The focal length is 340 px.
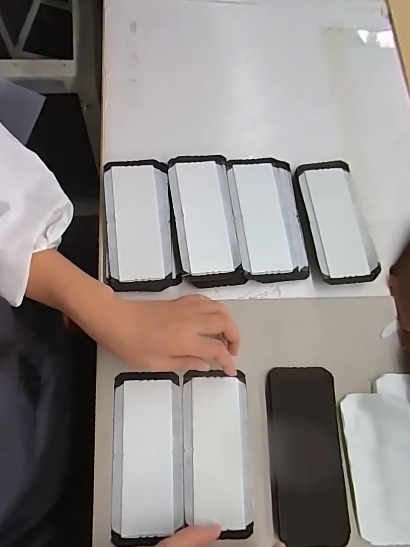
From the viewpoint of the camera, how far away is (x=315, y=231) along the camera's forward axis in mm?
438

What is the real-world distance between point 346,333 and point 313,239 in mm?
120

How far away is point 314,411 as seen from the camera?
376mm

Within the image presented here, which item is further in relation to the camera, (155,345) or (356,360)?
(356,360)

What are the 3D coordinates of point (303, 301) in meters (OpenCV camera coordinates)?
(0.118, 0.037, 0.421)

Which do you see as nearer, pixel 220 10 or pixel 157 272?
pixel 157 272

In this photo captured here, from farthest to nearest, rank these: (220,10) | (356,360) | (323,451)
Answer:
(220,10)
(356,360)
(323,451)

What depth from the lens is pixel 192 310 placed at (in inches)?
13.77

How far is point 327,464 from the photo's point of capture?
1.172 ft

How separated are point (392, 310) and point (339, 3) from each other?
1.581 ft

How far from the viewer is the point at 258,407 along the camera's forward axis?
374 mm

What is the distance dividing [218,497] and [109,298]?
0.765 feet

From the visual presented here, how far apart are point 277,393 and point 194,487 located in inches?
5.27

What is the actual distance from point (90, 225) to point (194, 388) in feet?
2.777

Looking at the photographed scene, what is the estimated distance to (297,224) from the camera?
0.445 meters

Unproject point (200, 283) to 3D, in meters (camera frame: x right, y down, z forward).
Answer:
(-0.007, 0.015, 0.402)

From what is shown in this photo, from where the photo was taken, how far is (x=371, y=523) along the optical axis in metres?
0.344

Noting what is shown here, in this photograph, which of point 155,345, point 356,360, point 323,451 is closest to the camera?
point 155,345

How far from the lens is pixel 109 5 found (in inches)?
19.55

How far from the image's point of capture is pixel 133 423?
0.344 meters

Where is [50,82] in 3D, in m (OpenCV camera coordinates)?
(-0.280, -0.338, 0.603)

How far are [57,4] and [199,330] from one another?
1370 mm
